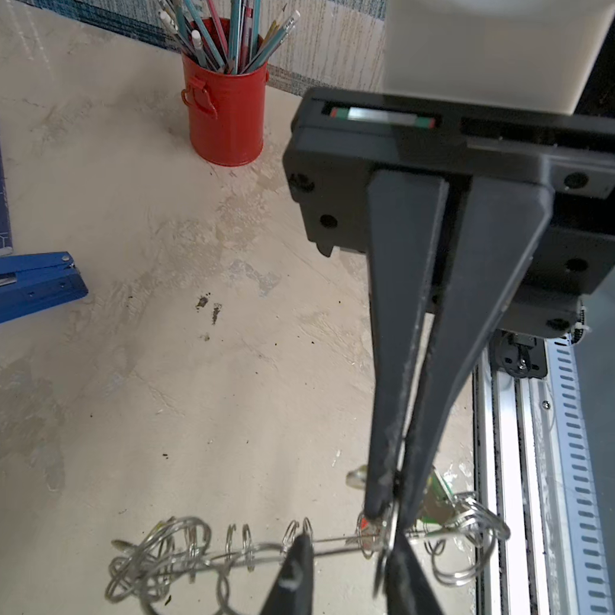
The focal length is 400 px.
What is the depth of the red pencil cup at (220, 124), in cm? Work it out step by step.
Physical size ≈ 10.6 cm
Edge pixels: (217, 164), (224, 74)
Apparent size = √((224 − 217)² + (164 − 74)²) = 90 px
Distance from the camera = focal length × physical size / apparent size = 400 × 10.6 / 90 = 47.1 cm
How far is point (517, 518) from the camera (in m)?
0.401
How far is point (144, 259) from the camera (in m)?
0.425
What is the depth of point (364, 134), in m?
0.111
